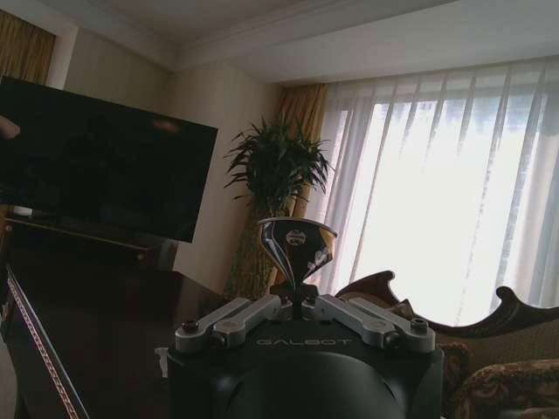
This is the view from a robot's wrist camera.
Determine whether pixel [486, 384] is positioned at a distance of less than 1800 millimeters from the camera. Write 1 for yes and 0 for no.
1
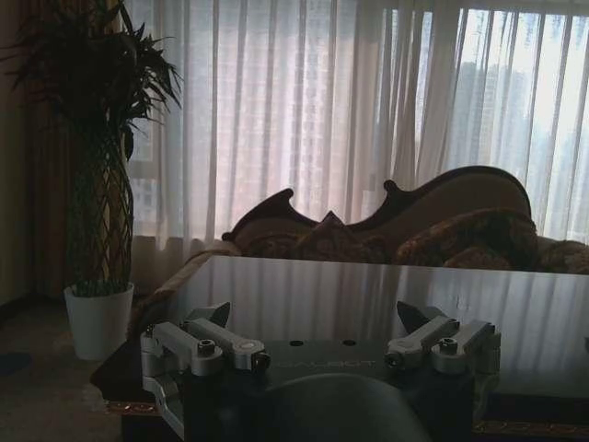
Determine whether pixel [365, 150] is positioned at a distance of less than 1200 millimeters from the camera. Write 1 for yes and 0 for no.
0
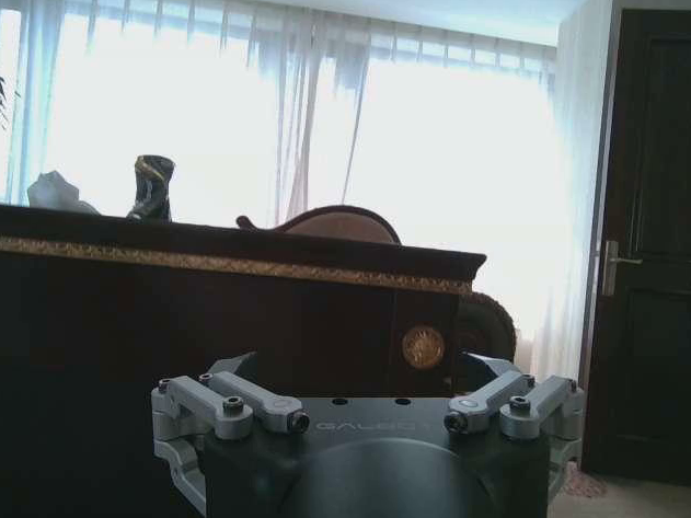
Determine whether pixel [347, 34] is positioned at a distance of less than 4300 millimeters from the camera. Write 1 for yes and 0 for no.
1
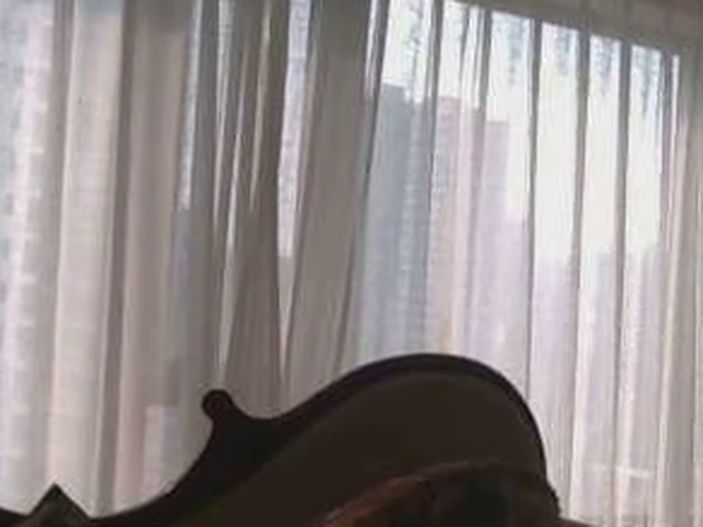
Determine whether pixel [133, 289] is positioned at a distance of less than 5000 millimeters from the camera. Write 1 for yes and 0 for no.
1
